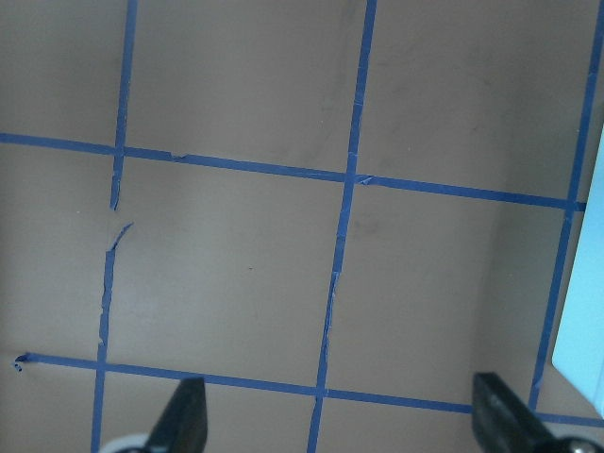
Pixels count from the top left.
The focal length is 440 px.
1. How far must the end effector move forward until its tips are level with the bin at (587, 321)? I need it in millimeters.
roughly 263 millimeters
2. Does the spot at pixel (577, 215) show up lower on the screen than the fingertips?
no
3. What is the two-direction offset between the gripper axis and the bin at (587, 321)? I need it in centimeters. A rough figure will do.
right by 27 centimeters / down by 6 centimeters
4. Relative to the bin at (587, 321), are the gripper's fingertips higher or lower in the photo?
lower
